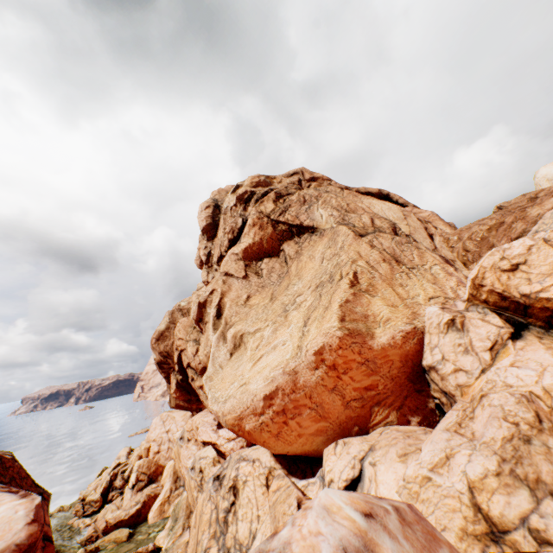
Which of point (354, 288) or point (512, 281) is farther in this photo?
point (354, 288)

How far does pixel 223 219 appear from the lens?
25.3m

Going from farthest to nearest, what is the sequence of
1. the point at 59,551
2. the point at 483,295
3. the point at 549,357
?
the point at 59,551, the point at 483,295, the point at 549,357

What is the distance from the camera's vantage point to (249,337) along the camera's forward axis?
16.2 meters

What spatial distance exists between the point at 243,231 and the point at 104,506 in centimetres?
4480

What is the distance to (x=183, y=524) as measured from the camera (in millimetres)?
26453

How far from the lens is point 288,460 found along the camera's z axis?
14.4m

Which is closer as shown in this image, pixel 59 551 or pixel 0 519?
pixel 0 519

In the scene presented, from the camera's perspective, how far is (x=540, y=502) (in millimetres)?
6211

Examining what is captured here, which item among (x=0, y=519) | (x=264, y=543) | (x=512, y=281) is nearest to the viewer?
(x=264, y=543)

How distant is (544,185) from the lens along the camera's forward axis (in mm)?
30109

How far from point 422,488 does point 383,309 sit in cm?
832

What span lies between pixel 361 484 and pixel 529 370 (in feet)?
23.5

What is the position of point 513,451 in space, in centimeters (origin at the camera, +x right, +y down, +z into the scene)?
(601, 443, 700)

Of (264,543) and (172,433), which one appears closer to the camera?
(264,543)

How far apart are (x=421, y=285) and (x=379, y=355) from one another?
5559 mm

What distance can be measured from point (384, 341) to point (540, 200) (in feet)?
52.1

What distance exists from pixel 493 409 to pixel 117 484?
171 ft

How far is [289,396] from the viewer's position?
42.4 ft

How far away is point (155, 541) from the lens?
28.4 m

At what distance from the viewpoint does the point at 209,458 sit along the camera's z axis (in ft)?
87.6

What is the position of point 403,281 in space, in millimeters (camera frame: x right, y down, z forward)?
(7584, 283, 16453)

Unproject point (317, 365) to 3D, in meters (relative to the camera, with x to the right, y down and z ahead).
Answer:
(1.95, 4.24, 13.11)
